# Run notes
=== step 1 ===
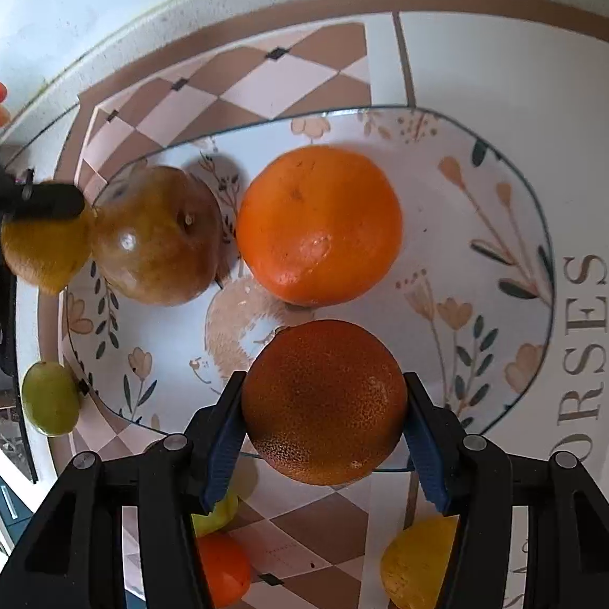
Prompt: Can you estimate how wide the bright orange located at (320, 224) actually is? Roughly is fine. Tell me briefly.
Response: I'd estimate 0.06 m.

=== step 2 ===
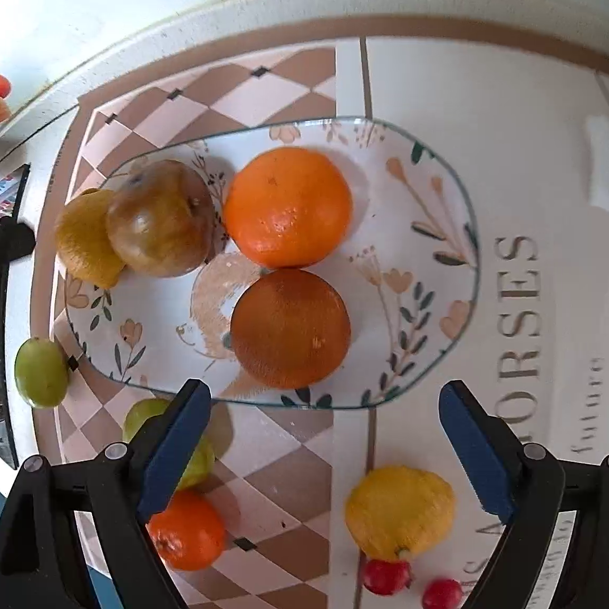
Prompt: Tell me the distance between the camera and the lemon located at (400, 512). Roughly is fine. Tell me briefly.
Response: Estimated at 0.12 m.

